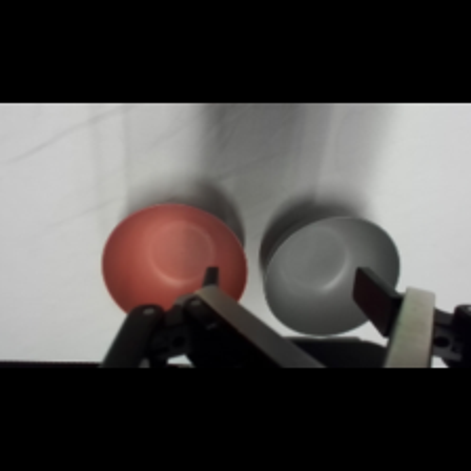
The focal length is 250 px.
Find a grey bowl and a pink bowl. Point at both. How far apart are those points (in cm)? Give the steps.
Grey bowl: at (331, 265), depth ~ 37.9 cm
Pink bowl: at (173, 259), depth ~ 36.1 cm
Gap across the image ~ 23.1 cm
Depth gap = 37.9 - 36.1 = 1.8 cm
Distance = sqrt(gap across the image**2 + depth gap**2) = sqrt(23.1**2 + 1.8**2) = 23.2 cm
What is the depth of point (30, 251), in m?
0.347
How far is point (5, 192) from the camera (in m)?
0.318
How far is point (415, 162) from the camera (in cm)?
34.0
